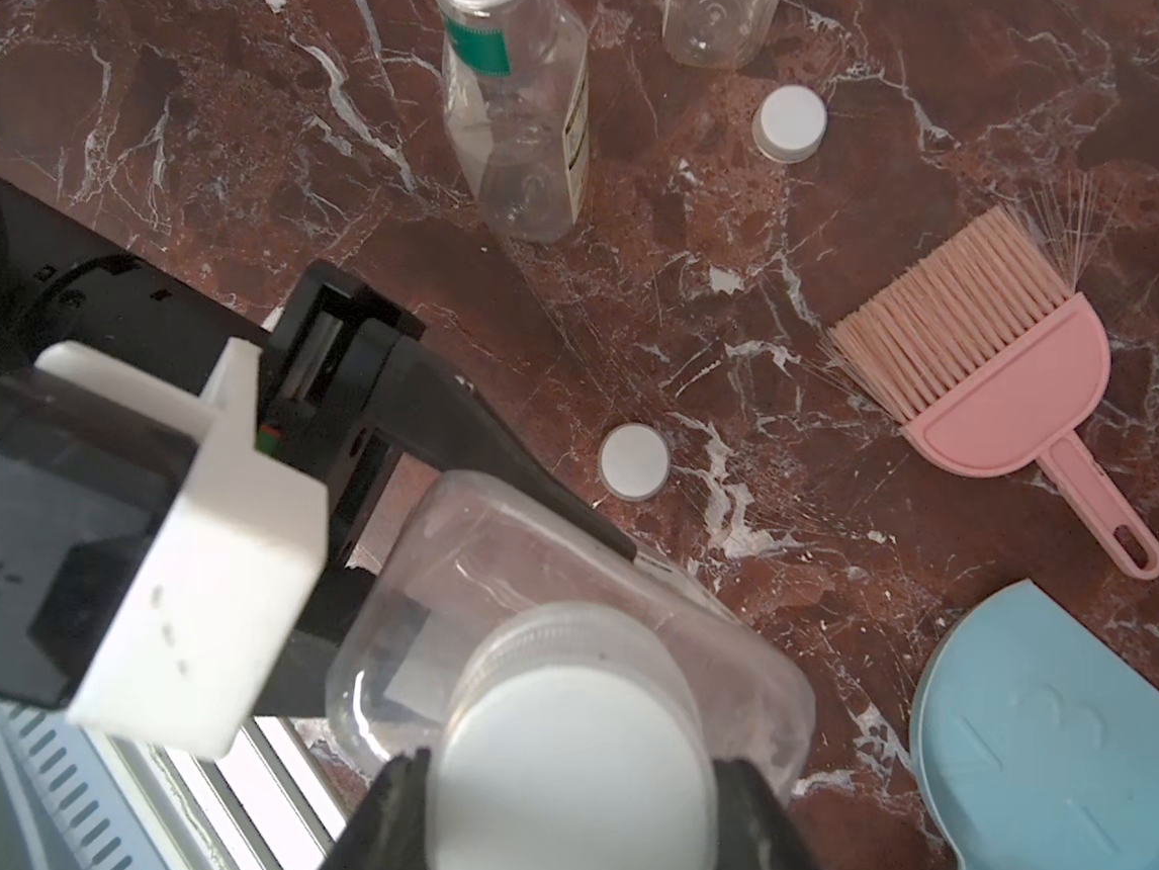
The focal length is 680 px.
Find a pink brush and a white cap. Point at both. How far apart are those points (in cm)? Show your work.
Pink brush: pixel (980, 351), depth ≈ 37.8 cm
White cap: pixel (791, 119), depth ≈ 39.7 cm
Offset across the image ≈ 16.1 cm
Depth offset = 39.7 - 37.8 = 1.9 cm
Straight-line distance = √(offset across the image² + depth offset²) = √(16.1² + 1.9²) = 16.2 cm
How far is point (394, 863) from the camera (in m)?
0.076
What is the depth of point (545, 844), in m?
0.086
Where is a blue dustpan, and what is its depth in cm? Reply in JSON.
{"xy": [1074, 781], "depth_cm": 35.2}
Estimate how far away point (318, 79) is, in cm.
42.8
